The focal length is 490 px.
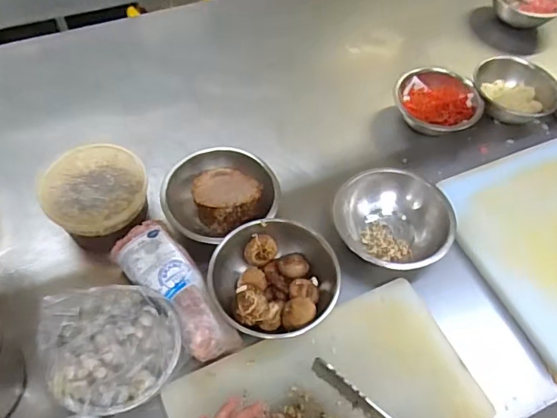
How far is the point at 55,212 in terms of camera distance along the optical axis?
0.662 m

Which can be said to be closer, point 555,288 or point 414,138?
point 555,288

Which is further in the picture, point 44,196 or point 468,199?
point 468,199

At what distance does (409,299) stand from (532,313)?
0.572 feet

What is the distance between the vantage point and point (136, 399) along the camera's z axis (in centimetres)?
55.6

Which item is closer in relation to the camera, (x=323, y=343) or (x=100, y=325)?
(x=100, y=325)

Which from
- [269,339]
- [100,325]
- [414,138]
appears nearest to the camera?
[100,325]

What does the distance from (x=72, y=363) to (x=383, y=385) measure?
0.378 metres

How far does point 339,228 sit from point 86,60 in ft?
1.971

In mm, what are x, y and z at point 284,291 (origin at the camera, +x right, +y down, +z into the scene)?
(9, 113, 665)

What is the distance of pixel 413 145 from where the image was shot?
2.850ft

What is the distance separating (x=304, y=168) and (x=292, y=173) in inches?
0.95

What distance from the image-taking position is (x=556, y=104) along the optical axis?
88.6 cm

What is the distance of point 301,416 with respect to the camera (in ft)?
1.927

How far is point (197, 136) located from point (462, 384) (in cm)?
57.1

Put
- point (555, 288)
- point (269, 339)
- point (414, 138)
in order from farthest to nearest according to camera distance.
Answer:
1. point (414, 138)
2. point (555, 288)
3. point (269, 339)

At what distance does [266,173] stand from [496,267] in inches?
14.66

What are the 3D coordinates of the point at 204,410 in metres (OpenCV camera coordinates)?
(-0.089, 0.243, 0.585)

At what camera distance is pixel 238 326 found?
62.4 centimetres

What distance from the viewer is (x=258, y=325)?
635 mm

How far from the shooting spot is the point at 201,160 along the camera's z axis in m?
0.767

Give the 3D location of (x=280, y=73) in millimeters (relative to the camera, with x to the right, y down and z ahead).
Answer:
(4, -255, 911)

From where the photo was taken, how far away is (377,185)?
73.5cm
